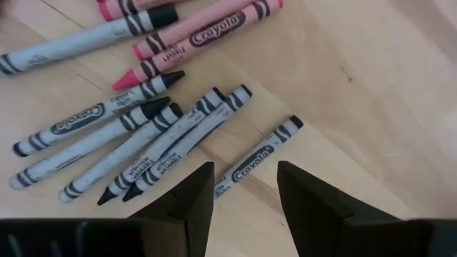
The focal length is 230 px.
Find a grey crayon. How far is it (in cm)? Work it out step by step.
Location: (141, 93)
Opposite edges: (14, 152), (184, 74)
Apparent size = √((184 − 14)² + (152 − 74)²) = 187 px
True size ≈ 9.3 cm
Depth = focal length × true size / apparent size = 230 × 9.3 / 187 = 11.4 cm
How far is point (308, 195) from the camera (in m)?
0.075
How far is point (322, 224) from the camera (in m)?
0.067
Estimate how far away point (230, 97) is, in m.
0.120
